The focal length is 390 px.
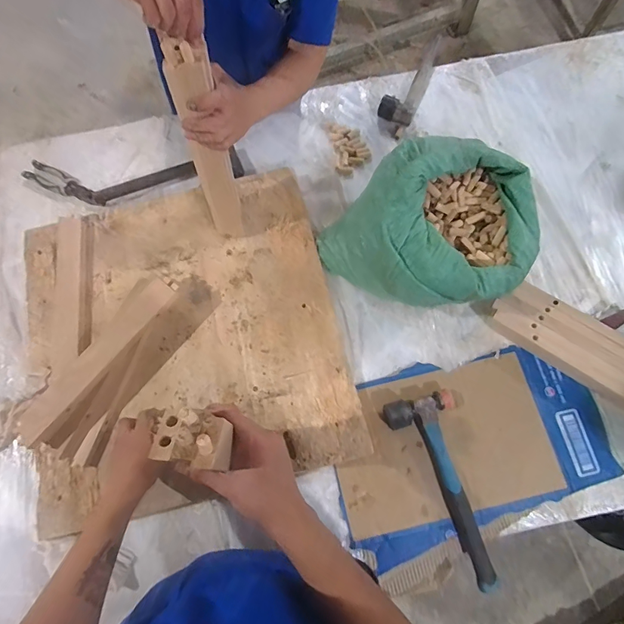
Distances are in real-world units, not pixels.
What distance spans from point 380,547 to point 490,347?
0.417 meters

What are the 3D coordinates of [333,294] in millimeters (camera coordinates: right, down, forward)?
(43, -36, 795)

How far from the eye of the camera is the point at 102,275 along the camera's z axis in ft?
2.594

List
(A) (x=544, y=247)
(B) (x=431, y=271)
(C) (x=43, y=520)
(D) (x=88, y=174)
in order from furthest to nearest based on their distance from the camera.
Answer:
(D) (x=88, y=174) > (A) (x=544, y=247) > (C) (x=43, y=520) > (B) (x=431, y=271)

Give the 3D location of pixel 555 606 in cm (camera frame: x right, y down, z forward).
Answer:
(76.7, 92.8, 123.4)

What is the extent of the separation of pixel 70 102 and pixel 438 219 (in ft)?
6.967

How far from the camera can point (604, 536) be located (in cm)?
103.6

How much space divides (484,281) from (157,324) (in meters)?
0.580

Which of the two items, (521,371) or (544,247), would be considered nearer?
(521,371)

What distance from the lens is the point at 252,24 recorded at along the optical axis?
0.691 m

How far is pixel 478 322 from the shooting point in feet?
2.560

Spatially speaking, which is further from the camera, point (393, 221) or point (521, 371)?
point (521, 371)

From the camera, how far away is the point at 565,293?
2.586ft

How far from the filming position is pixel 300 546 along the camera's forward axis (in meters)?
0.402

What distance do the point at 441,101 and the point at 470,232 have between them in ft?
1.483

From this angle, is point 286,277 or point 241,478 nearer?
point 241,478

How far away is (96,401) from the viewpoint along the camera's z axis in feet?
2.270

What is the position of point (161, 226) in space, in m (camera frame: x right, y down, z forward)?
(-0.311, -0.177, 0.811)

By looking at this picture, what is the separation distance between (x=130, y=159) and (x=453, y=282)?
2.542 feet

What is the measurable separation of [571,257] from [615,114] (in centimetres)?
40.9

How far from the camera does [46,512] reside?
68.1 cm

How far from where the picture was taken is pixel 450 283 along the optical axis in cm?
59.4

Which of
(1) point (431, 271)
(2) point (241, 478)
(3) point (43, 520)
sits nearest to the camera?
(2) point (241, 478)
